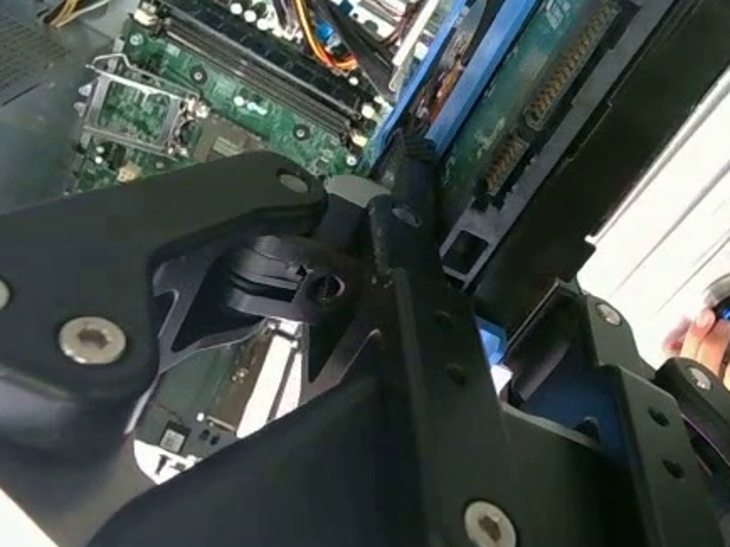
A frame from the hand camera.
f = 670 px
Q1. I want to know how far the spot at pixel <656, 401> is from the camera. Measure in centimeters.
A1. Its depth is about 9.4 centimeters.

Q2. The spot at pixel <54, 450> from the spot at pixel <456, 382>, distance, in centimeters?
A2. I'd say 4.2 centimeters.

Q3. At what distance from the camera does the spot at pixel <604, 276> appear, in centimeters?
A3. Its depth is about 50.9 centimeters.

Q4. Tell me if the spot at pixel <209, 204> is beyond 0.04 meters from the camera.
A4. yes

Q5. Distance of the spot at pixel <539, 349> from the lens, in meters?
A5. Roughly 0.127 meters from the viewpoint.

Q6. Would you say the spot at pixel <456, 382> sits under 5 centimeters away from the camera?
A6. no

